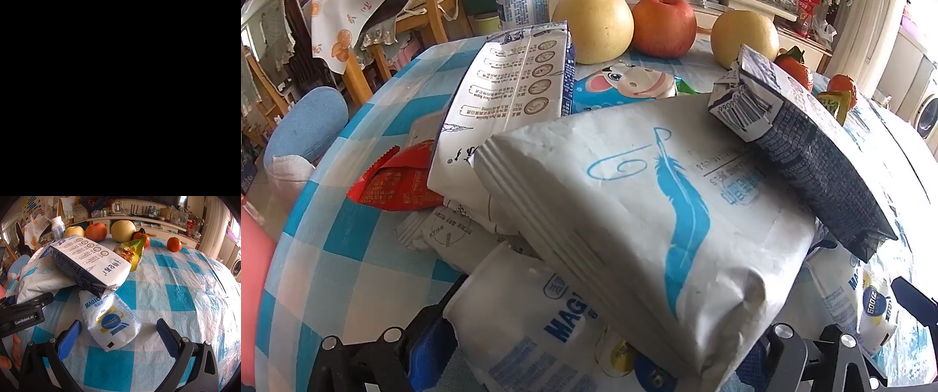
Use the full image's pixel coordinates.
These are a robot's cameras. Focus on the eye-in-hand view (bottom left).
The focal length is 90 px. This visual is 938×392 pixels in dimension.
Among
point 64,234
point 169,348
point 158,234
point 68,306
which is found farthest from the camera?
point 158,234

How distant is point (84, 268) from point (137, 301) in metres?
0.087

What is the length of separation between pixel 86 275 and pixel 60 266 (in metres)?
0.051

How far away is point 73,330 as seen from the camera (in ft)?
0.286

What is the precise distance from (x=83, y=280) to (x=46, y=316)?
9.9cm

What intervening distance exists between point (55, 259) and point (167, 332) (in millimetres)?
174

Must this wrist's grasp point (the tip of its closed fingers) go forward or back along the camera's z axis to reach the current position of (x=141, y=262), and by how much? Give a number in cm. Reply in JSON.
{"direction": "forward", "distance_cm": 6.8}

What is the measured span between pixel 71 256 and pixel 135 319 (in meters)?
0.109

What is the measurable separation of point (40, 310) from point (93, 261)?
0.087 m

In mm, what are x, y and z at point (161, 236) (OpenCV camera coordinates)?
(602, -817, 1019)

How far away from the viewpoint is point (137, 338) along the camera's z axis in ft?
0.340

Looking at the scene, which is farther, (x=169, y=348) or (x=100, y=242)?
(x=100, y=242)

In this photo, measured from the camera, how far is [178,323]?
11.2 centimetres

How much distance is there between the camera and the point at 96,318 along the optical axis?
0.341ft

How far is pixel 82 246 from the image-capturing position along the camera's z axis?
0.114 m

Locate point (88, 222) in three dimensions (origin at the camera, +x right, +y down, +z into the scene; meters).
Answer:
(-0.454, -1.059, 1.002)

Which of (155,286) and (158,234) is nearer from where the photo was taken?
(155,286)

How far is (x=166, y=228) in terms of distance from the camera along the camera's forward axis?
3.093 ft

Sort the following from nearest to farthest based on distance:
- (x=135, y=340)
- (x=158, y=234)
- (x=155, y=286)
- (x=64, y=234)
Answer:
1. (x=135, y=340)
2. (x=155, y=286)
3. (x=64, y=234)
4. (x=158, y=234)

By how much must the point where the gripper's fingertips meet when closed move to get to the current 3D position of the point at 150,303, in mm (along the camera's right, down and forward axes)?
(46, -24, 5)

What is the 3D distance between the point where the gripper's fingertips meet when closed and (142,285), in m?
0.071

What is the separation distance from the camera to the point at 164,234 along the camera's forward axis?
38.52 inches

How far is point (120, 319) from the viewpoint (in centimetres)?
10.1

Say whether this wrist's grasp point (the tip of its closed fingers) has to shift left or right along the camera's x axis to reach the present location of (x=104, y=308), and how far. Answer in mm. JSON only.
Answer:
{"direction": "left", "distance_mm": 19}

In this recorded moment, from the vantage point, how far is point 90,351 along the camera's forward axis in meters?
0.093

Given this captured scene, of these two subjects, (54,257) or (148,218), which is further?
(148,218)

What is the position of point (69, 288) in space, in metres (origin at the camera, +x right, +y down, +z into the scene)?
(-0.091, -0.010, 0.153)
